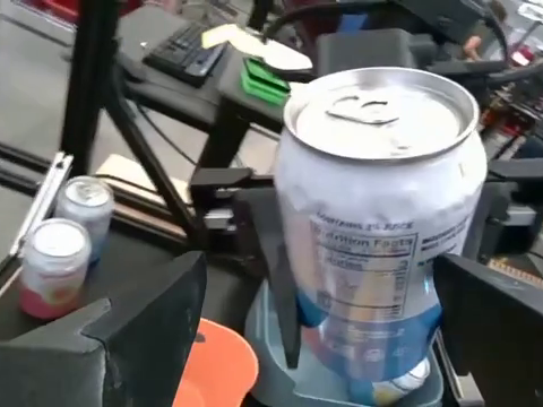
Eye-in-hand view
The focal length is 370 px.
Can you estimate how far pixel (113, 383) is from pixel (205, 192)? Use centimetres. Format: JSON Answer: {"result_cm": 13.6}
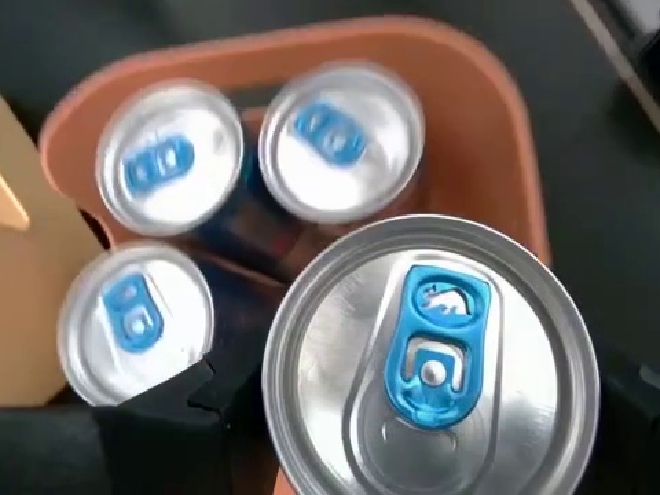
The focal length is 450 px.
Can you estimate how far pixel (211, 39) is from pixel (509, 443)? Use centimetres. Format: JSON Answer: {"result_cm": 34.6}
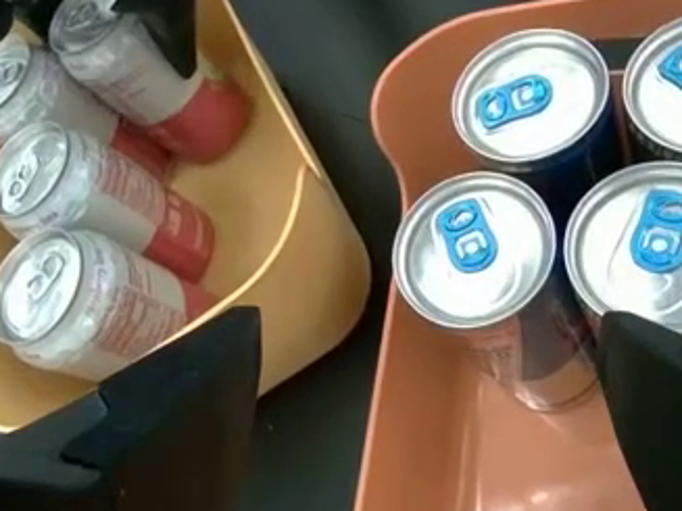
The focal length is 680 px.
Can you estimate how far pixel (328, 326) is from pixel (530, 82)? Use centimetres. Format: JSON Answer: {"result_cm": 15.9}
